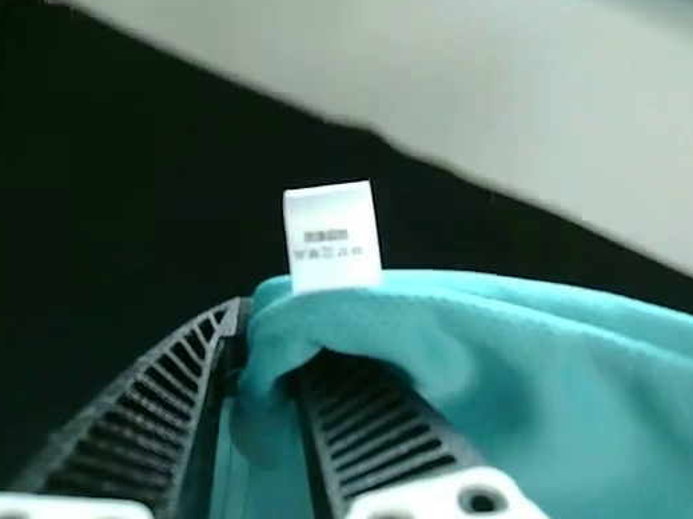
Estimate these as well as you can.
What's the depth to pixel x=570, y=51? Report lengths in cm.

~55.0 cm.

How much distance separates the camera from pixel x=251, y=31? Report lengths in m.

~0.605 m.

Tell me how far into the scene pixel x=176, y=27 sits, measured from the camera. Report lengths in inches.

~24.4 in.

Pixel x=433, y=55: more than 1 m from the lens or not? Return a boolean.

False

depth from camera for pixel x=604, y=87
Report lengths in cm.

~56.4 cm.

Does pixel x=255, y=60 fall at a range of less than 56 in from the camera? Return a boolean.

True

